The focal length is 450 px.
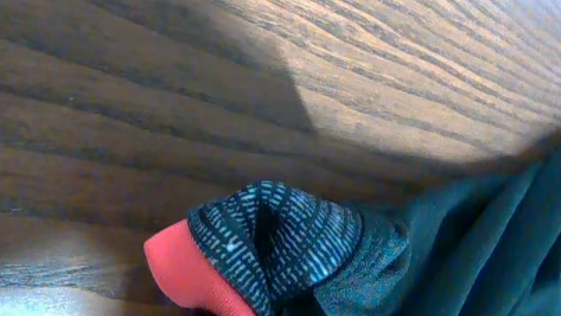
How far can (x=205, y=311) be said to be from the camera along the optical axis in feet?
0.256

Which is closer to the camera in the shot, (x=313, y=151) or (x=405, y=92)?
(x=313, y=151)

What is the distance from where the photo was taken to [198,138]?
0.379ft

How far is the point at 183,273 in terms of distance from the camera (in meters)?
0.082

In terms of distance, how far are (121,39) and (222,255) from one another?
52mm

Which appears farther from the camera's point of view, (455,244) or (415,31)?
(455,244)

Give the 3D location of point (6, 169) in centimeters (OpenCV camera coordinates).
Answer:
(-5.4, 0.2, 8.5)

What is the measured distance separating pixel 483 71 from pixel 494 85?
16 mm

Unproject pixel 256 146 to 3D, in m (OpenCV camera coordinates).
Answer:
(-0.007, -0.003, 0.130)

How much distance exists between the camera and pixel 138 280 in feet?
0.367

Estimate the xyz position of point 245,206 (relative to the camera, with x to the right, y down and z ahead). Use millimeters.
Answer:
(-7, 10, 92)

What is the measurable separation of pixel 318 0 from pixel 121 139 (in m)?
0.073

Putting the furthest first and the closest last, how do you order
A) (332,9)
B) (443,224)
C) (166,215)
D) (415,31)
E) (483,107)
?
(483,107)
(443,224)
(415,31)
(332,9)
(166,215)

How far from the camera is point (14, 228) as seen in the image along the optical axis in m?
0.089

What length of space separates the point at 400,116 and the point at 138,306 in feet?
0.386

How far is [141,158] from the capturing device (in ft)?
0.345

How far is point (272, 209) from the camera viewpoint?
96mm

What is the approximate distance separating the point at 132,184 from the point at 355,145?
84mm

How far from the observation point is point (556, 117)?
0.305 m

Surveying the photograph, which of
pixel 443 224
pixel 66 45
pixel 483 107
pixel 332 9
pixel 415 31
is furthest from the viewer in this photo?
pixel 483 107

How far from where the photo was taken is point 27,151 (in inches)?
3.44

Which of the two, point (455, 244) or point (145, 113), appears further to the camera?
point (455, 244)
